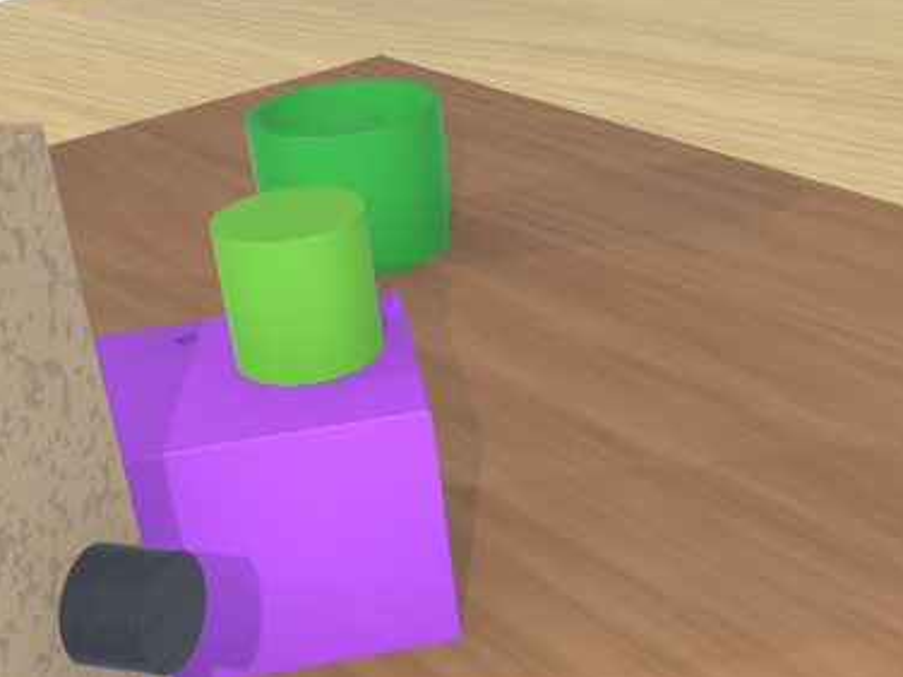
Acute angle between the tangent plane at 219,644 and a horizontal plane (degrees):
90°
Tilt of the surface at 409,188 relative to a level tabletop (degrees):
88°
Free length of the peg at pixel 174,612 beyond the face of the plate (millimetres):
14mm
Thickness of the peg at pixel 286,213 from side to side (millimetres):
30mm
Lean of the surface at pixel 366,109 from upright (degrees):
0°
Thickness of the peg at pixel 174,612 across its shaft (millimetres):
19mm
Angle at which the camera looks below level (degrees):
25°
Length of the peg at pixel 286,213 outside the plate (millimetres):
30mm
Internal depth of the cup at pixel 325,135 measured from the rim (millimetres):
39mm
